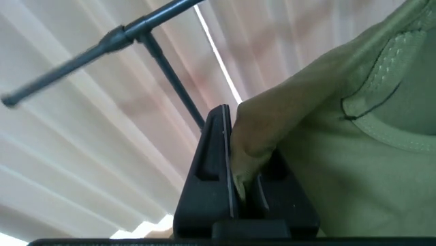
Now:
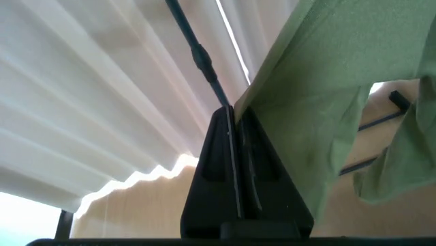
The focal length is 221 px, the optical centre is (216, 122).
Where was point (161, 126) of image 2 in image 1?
[172, 180]
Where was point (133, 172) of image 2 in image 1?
[142, 221]
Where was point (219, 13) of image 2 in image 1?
[228, 87]
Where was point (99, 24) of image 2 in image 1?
[125, 97]
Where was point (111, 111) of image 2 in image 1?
[128, 166]
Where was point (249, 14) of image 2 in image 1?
[254, 87]
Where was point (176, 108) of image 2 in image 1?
[188, 165]
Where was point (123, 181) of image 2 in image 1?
[132, 230]
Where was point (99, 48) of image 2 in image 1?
[123, 115]
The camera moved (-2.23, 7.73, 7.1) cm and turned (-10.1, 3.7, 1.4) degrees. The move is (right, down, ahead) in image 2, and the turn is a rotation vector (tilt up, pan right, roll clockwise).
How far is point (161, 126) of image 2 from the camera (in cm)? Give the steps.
Same point in image 1: (172, 180)
Lens distortion: small
With the camera's turn undone = (172, 180) rotated by (10.1, -3.7, -1.4) degrees = (159, 142)
Parallax in y = 142 - 126 = 16 px
Pixels from centre = 142 - 122 = 20 px
Depth = (focal length * move down - pixels from centre * move ahead) / parallax = (221 * 7.73 - 20 * 7.1) / 16 = (1708.33 - 142) / 16 = 1566.33 / 16 = 97.9 cm
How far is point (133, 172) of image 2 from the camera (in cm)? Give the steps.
Same point in image 1: (142, 221)
Lens distortion: small
With the camera's turn undone = (142, 221) rotated by (10.1, -3.7, -1.4) degrees = (133, 181)
Parallax in y = 181 - 172 = 9 px, too small to triangulate
Depth ≈ 122.1 cm
